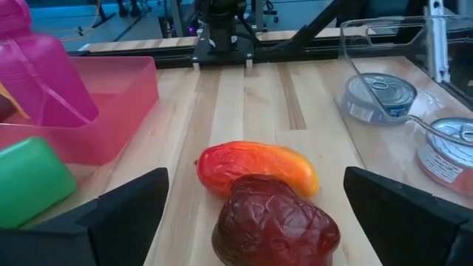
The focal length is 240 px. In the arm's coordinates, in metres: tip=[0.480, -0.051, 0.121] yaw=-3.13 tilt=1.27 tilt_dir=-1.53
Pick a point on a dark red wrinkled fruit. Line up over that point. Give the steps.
Dark red wrinkled fruit: at (275, 231)
Going straight down, the gripper lands at: (263, 250)
Offset right in the image ~ 0.009 m
Offset up in the image ~ 0.010 m
Image right, in the arm's axes = (cos(yaw), sin(yaw)) = (cos(-3.13), sin(-3.13)) = (-1.000, -0.012)
Image up, in the arm's axes = (-sin(yaw), cos(yaw)) = (0.012, -1.000)
Move = offset right * image right + offset up * image up = 0.009 * (-1.000, -0.012) + 0.010 * (0.012, -1.000) = (-0.009, -0.010) m
New position = tip + move = (0.480, -0.051) + (-0.009, -0.010) = (0.471, -0.061) m
Distance to move = sqrt((-0.009)**2 + (-0.010)**2) = 0.013 m
Lined up before the move (within 0.02 m)? 0.013 < 0.02, so yes
